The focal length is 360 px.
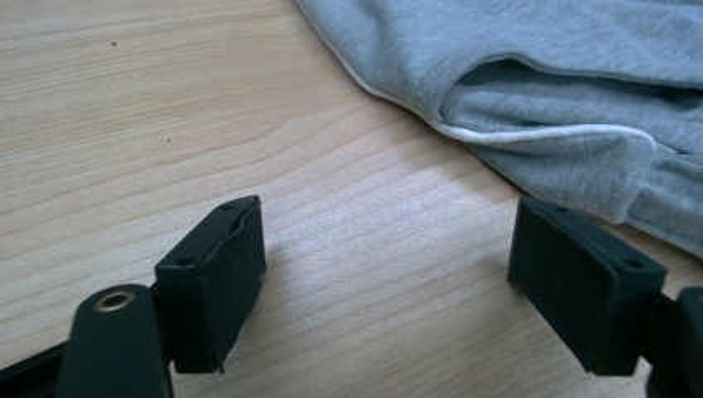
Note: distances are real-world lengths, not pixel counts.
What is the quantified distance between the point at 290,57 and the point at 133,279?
10.1 cm

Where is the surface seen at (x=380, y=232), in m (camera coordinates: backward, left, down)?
(-0.111, -0.009, 0.010)

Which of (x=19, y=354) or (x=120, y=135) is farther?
(x=120, y=135)

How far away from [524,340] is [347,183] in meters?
0.068

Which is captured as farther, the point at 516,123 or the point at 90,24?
the point at 90,24

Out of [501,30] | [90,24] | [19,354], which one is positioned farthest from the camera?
[90,24]

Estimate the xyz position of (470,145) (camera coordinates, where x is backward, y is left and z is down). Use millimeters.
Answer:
(-123, -40, -19)

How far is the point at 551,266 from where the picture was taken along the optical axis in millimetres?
76

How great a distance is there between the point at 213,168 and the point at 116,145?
3.8 cm

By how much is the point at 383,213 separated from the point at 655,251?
0.268 ft

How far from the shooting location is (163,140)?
0.129m

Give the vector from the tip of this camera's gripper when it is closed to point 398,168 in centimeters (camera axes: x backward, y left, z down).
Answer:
(-0.8, -0.6, -1.8)

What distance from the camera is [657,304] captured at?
0.060 metres

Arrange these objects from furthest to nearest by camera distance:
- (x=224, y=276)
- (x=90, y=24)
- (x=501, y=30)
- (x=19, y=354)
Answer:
(x=90, y=24) > (x=501, y=30) > (x=19, y=354) > (x=224, y=276)

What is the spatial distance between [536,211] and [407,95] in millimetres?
58

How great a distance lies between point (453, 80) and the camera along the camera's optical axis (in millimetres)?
108

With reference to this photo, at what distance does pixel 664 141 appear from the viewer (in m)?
0.105

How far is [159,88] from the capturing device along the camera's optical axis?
0.141 meters

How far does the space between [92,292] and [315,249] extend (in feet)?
0.213

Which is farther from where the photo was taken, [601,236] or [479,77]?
[479,77]

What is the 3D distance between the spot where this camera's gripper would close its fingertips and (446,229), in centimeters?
2.0

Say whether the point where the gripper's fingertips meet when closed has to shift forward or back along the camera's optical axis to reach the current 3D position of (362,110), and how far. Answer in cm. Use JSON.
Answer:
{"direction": "forward", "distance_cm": 2.1}

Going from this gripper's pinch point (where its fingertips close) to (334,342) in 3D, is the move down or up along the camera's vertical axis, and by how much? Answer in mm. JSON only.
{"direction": "down", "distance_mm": 30}

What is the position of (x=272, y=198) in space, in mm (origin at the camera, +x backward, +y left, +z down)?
(-117, 26, 0)

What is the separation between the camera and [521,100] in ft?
0.366

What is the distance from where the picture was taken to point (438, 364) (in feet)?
0.303

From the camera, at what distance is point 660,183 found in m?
0.094
